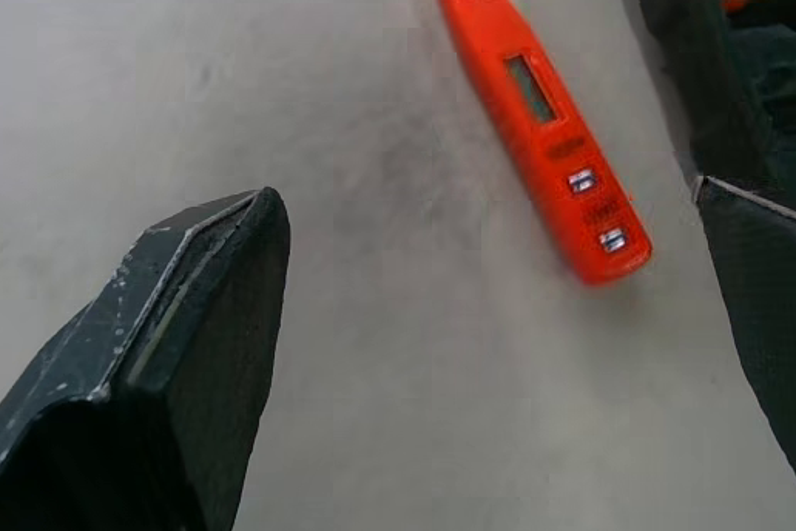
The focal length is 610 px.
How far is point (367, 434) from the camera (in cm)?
11.7
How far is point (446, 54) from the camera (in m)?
0.155
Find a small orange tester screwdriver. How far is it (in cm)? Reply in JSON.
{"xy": [580, 199], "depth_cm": 14.0}
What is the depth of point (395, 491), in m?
0.115
